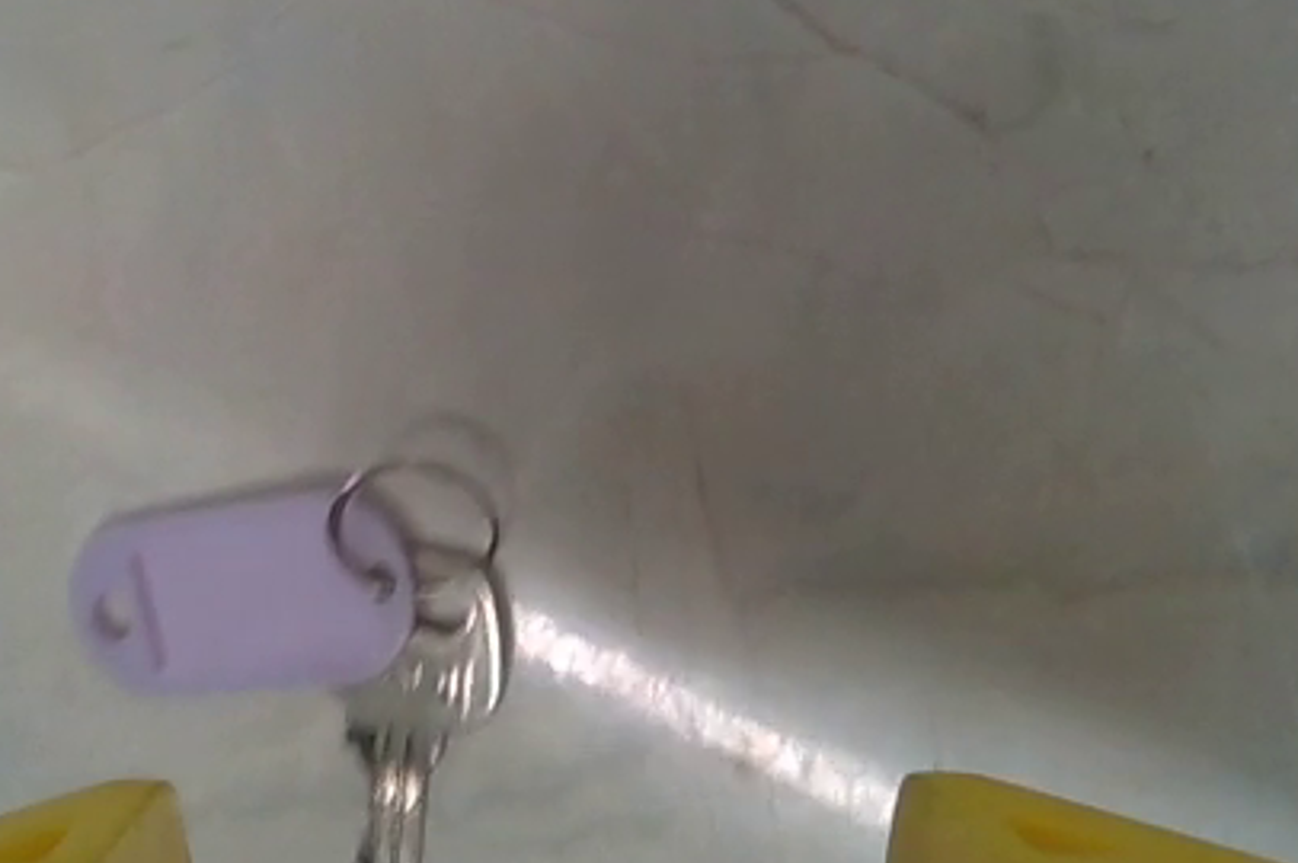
For someone behind the camera facing the same way, is the silver key seen at [439, 691] on their left-hand side?
A: no B: yes
B

Which way would you flick the silver key seen at [439, 691], right or left from the camera's view, to shrink its gap to the pale lilac key seen at [218, 596]?
A: left B: right
A

For someone behind the camera facing the same way, is the pale lilac key seen at [218, 596] on their left-hand side?
A: yes B: no
A

